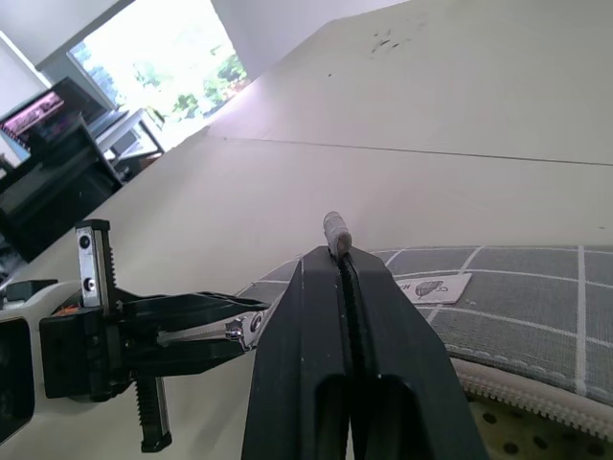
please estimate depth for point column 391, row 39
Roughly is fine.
The camera is 51 cm from point column 391, row 39.
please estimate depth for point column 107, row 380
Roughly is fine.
The camera is 15 cm from point column 107, row 380.
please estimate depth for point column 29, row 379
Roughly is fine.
The camera is 15 cm from point column 29, row 379.
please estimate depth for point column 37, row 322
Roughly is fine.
The camera is 16 cm from point column 37, row 322.
